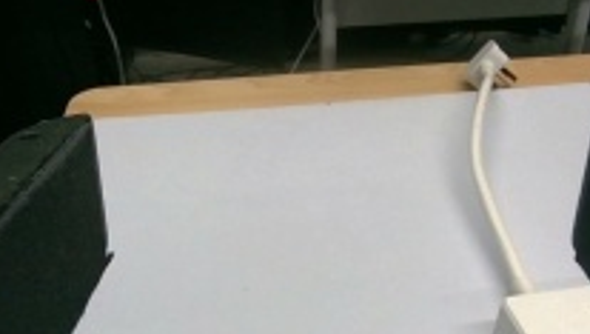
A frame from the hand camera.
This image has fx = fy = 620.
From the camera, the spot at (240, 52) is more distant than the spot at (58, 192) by 2.04 m.
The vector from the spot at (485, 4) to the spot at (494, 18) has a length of 0.11 m.
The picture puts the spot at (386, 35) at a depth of 2.12 m.
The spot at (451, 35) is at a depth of 2.08 m.
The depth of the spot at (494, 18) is 1.99 m.
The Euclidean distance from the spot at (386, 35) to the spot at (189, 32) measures 0.67 m.
